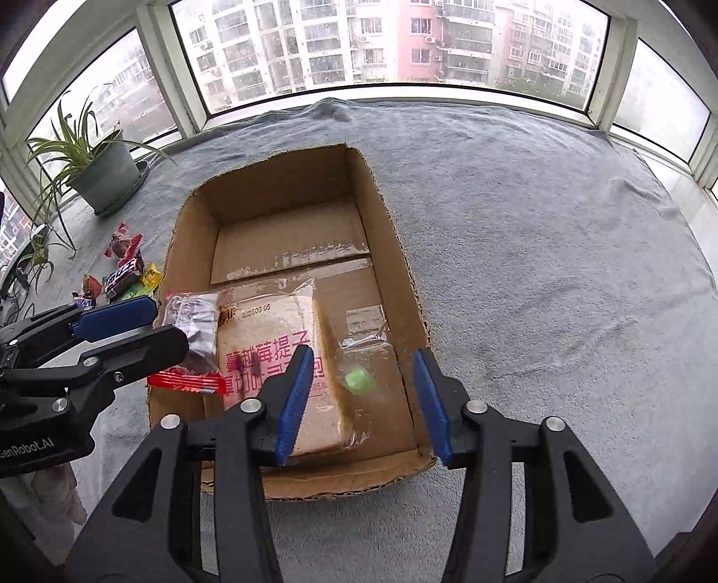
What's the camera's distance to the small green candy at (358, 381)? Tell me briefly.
185 millimetres.
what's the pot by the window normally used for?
it's used for growing a plant in.
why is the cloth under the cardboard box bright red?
it's not red, it's grey
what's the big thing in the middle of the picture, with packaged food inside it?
an open cardboard box
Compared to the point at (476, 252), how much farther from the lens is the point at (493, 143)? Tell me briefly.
Roughly 94 millimetres farther from the camera.
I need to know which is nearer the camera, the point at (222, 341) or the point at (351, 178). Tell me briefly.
The point at (222, 341) is nearer the lens.
